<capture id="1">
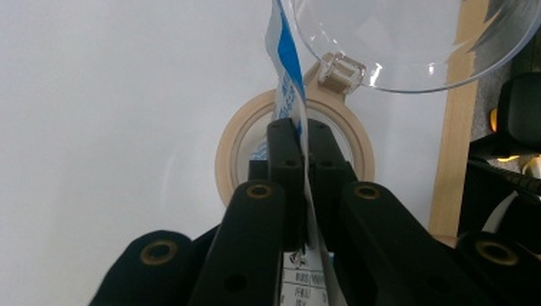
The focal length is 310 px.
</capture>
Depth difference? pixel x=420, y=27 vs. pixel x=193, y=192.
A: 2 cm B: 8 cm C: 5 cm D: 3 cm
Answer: C
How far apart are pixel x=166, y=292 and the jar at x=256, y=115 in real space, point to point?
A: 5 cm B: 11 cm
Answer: B
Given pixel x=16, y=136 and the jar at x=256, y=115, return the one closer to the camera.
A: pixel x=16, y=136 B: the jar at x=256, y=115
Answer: B
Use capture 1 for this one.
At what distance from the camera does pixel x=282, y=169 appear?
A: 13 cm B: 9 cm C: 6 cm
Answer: B
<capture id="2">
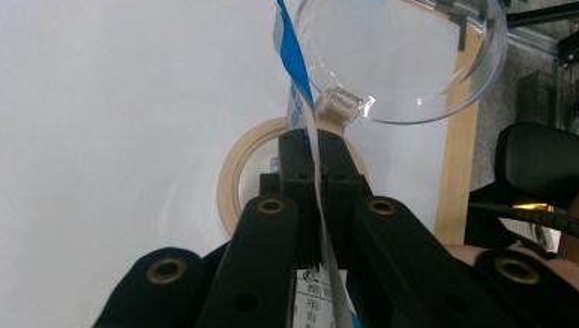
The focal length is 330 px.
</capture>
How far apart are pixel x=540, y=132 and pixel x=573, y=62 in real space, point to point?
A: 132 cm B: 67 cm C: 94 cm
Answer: A
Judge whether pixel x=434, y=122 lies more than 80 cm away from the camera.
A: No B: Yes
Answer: A
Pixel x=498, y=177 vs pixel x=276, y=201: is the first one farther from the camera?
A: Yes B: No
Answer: A
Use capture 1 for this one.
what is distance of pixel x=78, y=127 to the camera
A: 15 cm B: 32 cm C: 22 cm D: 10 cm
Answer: C
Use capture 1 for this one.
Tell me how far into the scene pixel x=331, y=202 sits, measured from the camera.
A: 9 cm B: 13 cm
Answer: A
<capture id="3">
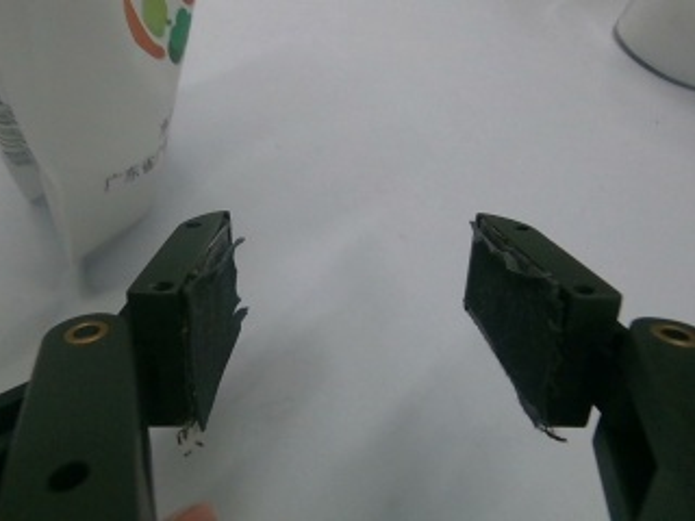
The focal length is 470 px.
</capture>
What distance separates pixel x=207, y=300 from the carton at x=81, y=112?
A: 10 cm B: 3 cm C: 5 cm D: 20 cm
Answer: C
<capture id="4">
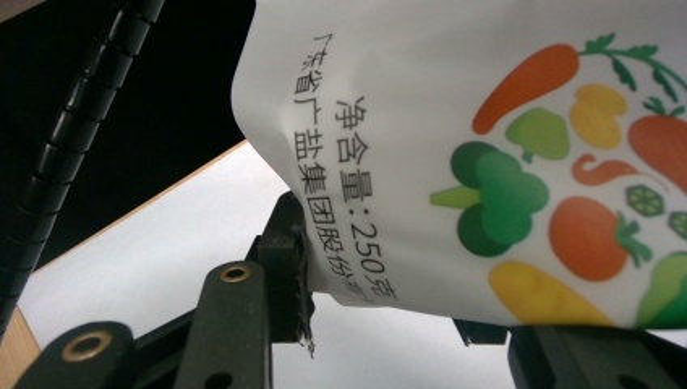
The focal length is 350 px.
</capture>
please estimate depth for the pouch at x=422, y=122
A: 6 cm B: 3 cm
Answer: A
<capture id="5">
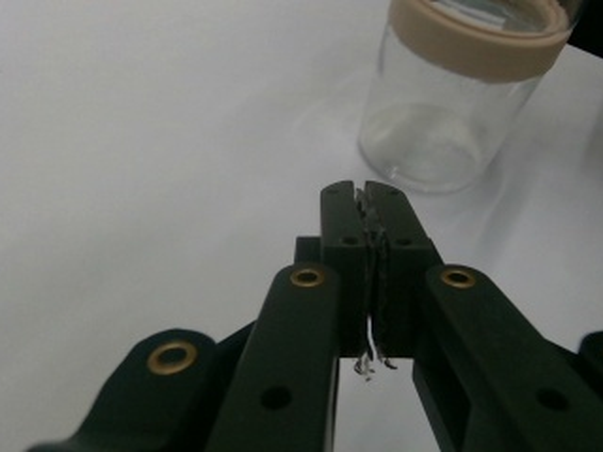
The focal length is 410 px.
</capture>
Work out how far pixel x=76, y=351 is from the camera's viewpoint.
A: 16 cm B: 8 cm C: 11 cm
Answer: A
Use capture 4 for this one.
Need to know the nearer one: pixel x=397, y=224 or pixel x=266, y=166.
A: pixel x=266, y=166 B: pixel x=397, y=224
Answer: B
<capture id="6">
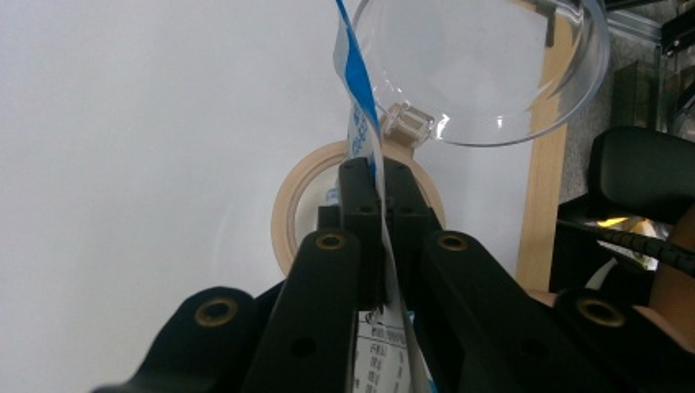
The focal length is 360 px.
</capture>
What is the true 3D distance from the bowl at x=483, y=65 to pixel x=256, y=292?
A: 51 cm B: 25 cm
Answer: B
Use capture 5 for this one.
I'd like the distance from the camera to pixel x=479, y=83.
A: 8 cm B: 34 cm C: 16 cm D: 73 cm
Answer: C
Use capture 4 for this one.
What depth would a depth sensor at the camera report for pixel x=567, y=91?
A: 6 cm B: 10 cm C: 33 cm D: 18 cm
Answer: A
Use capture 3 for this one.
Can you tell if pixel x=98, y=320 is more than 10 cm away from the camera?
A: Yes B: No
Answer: B
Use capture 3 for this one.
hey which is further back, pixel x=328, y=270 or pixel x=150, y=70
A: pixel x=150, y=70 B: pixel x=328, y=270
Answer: B
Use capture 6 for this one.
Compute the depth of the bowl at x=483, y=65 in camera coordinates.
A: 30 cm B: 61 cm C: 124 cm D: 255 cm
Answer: A
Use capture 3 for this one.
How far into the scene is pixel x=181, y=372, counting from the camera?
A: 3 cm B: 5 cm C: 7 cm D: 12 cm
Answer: C
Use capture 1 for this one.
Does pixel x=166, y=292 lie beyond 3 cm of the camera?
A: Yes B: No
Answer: A
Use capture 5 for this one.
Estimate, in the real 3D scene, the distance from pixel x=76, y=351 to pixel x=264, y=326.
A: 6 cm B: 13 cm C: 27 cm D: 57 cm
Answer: B
